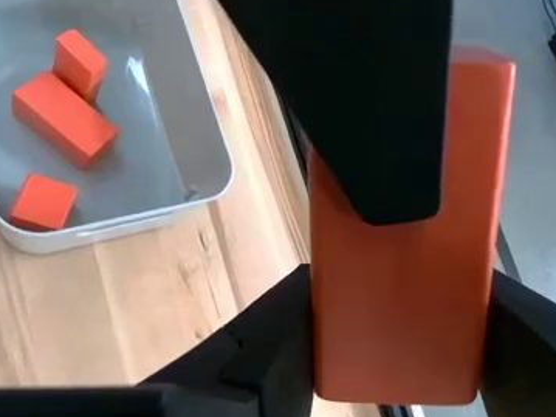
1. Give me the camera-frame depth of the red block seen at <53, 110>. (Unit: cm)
I'd say 34.3cm.
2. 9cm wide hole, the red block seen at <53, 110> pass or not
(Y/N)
Y
